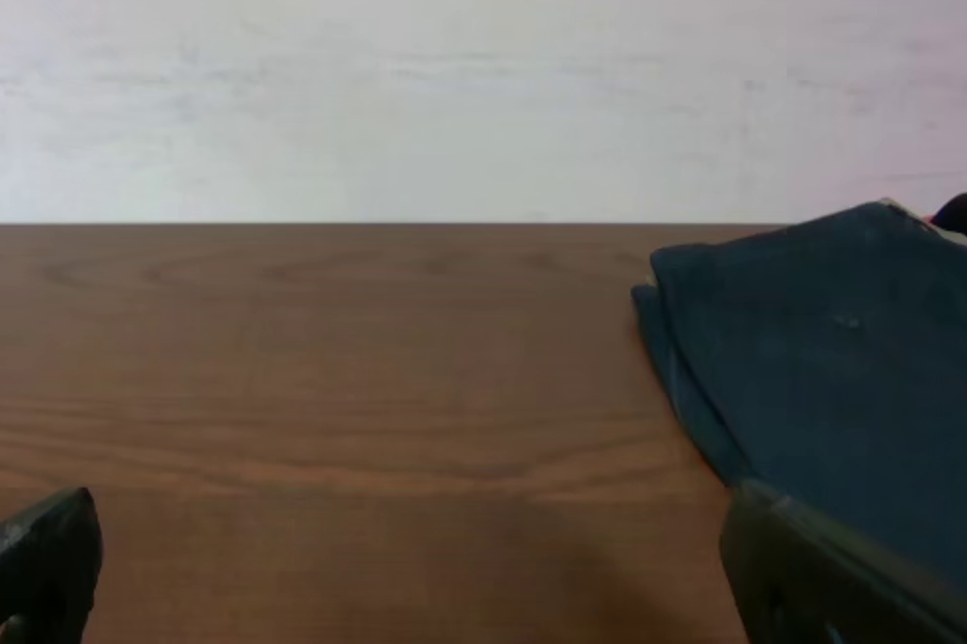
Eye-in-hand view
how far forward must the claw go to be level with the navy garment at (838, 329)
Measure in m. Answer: 0.275
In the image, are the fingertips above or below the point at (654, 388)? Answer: below
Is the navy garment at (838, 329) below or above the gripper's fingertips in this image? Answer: above
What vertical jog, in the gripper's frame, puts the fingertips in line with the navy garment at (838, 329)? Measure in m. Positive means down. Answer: 0.103
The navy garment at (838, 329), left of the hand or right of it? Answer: right
